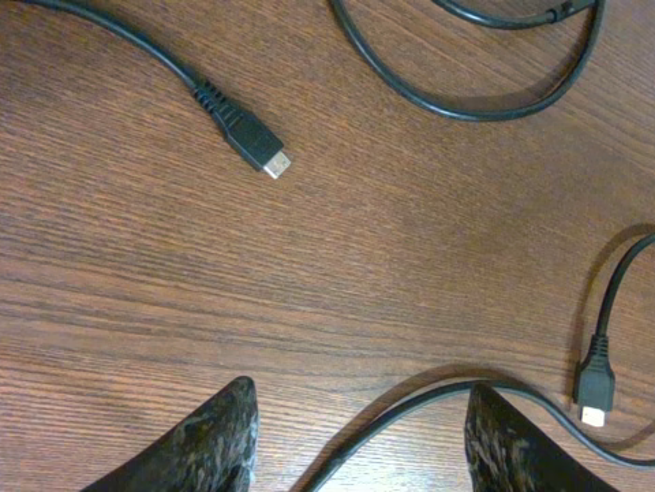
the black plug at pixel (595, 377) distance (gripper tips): 21.2 centimeters
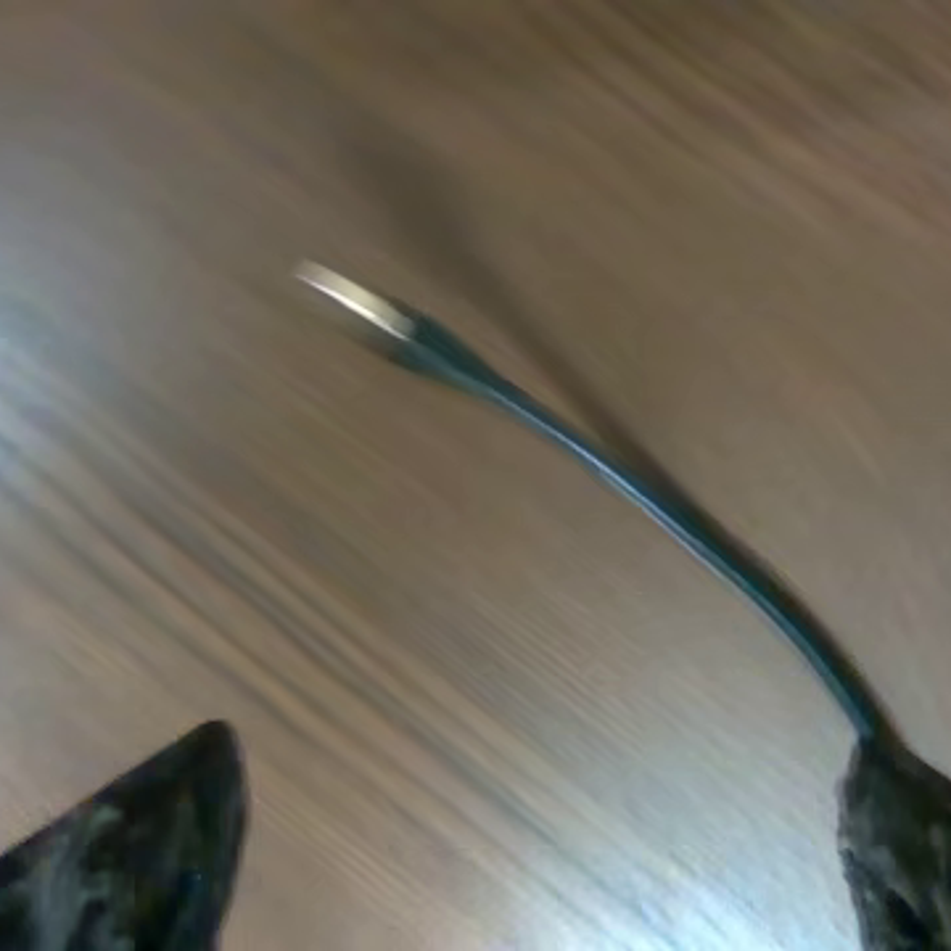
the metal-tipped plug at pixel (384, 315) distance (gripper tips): 13.3 centimeters
